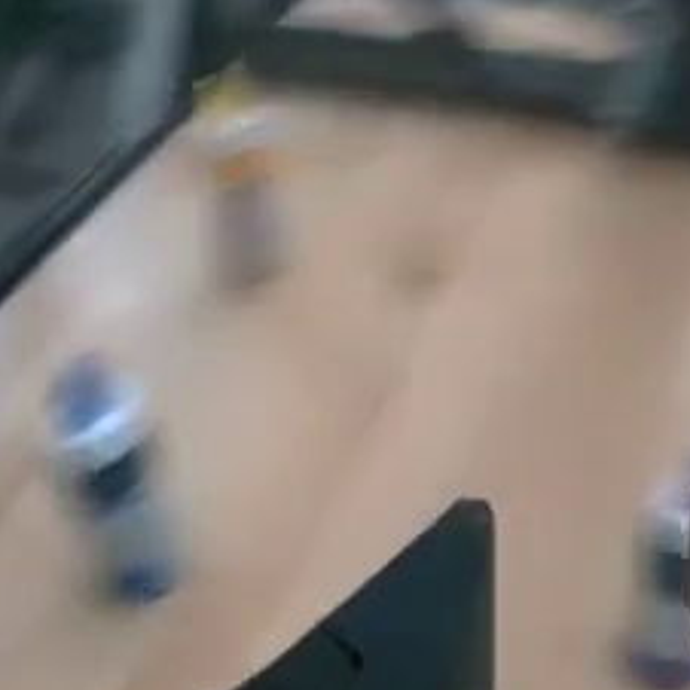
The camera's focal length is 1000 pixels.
Query: how far away is the bottle at <102, 444> from the camera in this shot
Tell me briefly.
Result: Looks like 352 mm.
Query: Do you know how wide the bottle at <102, 444> is? Tell me briefly.
Result: Maybe 29 mm.
